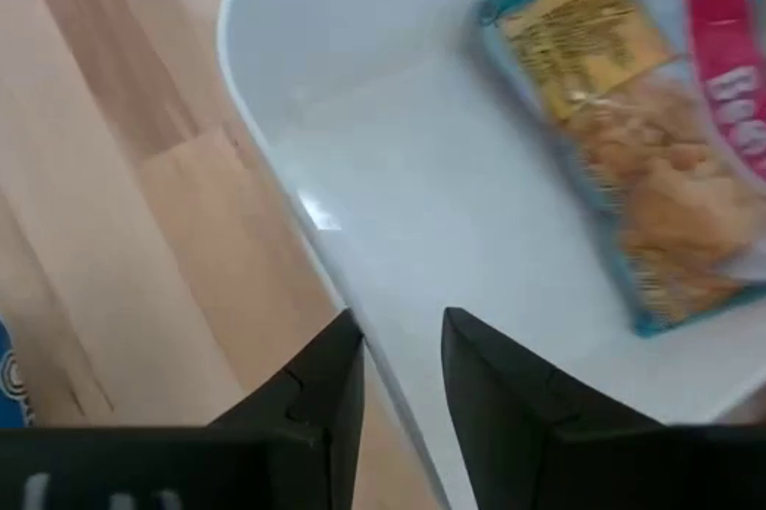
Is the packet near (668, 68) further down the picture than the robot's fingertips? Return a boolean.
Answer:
false
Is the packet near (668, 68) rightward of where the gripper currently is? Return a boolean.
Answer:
true
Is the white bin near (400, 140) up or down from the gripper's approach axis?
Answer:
up
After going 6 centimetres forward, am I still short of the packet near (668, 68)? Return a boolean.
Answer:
true
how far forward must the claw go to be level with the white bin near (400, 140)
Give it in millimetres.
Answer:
about 93 millimetres
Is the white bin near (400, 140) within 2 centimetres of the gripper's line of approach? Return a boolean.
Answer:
false
